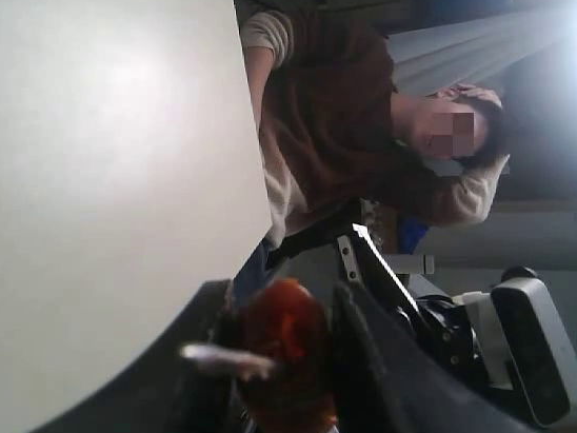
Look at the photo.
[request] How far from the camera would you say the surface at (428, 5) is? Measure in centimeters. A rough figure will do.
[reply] 298
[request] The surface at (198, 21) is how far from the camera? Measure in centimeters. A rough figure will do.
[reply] 70
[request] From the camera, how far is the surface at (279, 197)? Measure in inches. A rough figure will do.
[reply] 50
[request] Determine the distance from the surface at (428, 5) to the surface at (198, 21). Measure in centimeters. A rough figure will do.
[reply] 264
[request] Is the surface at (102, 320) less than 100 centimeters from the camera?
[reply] yes
